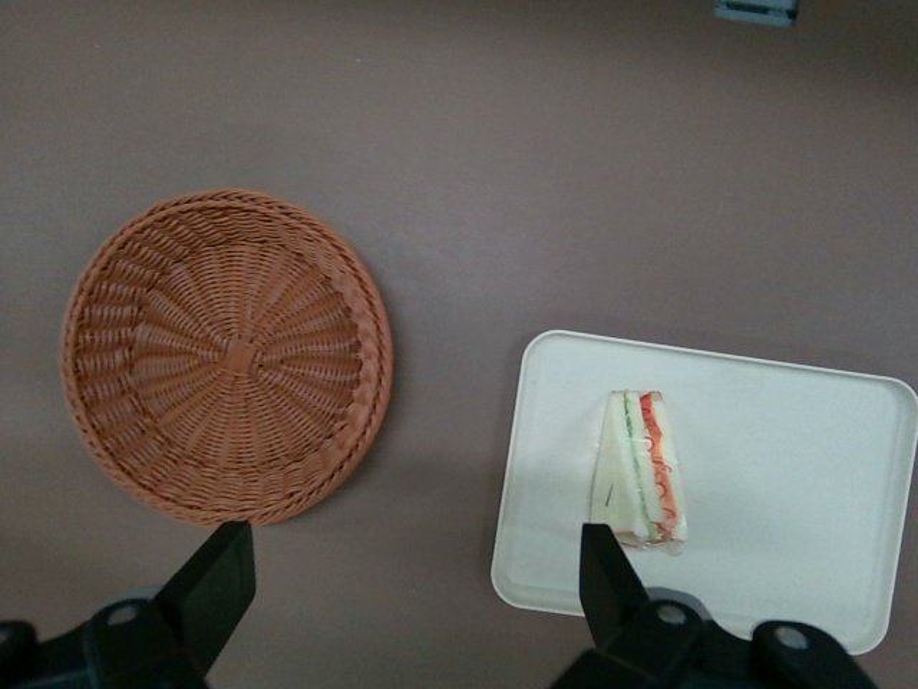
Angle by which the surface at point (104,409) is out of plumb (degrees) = 36°
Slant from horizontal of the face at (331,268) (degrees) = 53°
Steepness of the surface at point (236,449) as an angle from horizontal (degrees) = 6°
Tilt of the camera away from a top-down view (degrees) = 2°
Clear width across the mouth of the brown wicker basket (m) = 0.275 m
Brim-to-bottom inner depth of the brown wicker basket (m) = 0.043 m
